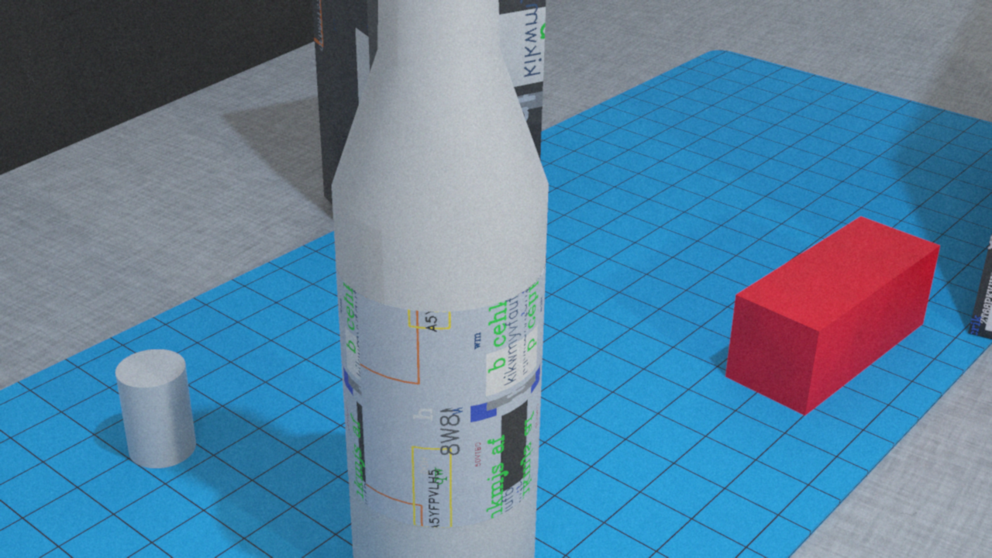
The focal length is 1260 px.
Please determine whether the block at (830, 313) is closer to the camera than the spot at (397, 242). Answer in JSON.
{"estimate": false}

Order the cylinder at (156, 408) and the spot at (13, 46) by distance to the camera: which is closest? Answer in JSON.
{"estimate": "cylinder at (156, 408)"}

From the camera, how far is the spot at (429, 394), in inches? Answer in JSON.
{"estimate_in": 13.7}

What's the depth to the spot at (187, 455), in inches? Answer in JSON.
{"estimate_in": 18.2}

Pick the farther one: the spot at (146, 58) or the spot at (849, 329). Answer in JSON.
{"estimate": "spot at (146, 58)"}

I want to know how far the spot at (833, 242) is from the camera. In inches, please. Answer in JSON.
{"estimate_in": 20.9}

